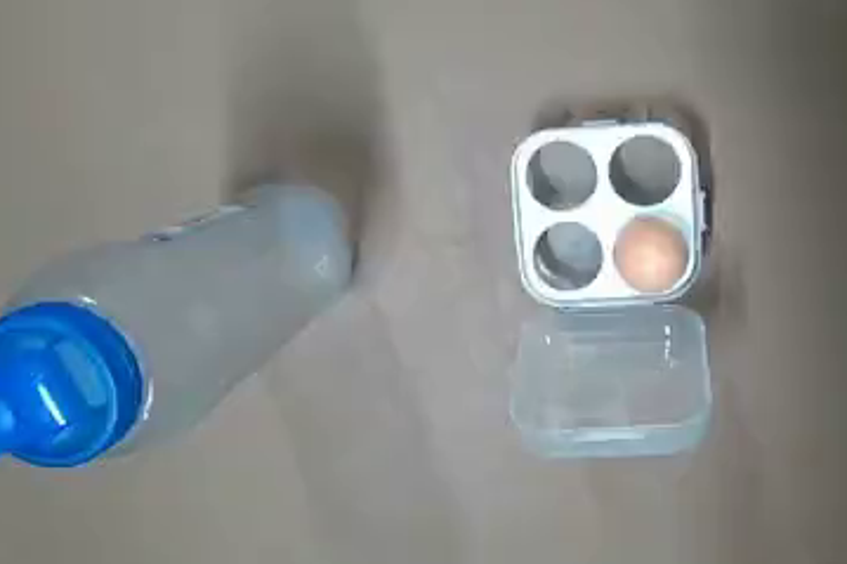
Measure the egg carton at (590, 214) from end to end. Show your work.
Real size ≈ 10.9 cm
Edge pixels: (513, 214), (704, 214)
Size in the image = 704 − 513 = 191 px
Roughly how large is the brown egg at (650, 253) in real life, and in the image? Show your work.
Real size ≈ 4.2 cm
Edge pixels: (624, 227), (678, 280)
Size in the image = √((678 − 624)² + (280 − 227)²) = 76 px
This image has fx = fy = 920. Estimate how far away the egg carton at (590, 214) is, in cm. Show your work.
Distance = focal length × real size ÷ size in the image = 920 × 10.9 ÷ 191 = 52.5 cm
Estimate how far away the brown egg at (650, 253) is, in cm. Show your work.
Distance = focal length × real size ÷ size in the image = 920 × 4.2 ÷ 76 = 50.8 cm
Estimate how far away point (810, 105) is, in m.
0.52
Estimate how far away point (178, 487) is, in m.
0.62
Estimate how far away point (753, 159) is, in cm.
53.5
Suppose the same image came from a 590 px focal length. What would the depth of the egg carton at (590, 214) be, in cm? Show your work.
Distance = focal length × real size ÷ size in the image = 590 × 10.9 ÷ 191 = 33.7 cm
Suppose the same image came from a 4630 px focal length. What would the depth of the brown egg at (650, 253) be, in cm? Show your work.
Distance = focal length × real size ÷ size in the image = 4630 × 4.2 ÷ 76 = 255.9 cm
